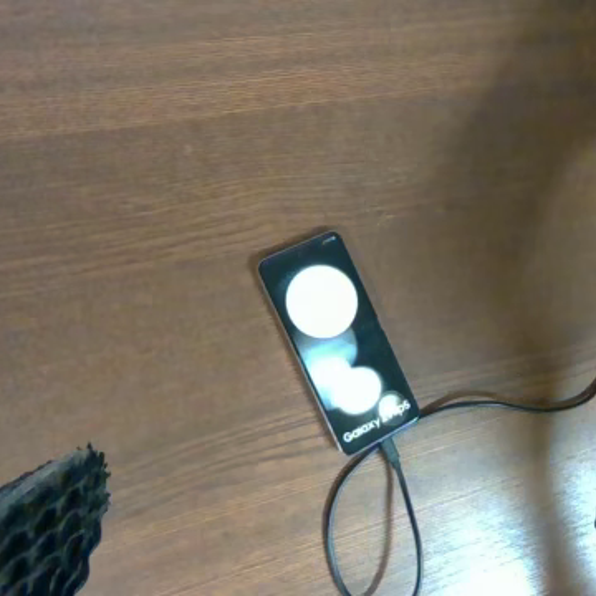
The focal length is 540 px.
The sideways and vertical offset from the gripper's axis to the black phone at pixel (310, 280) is 42 millimeters to the left and 98 millimeters down.
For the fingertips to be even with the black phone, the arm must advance 308 millimeters.
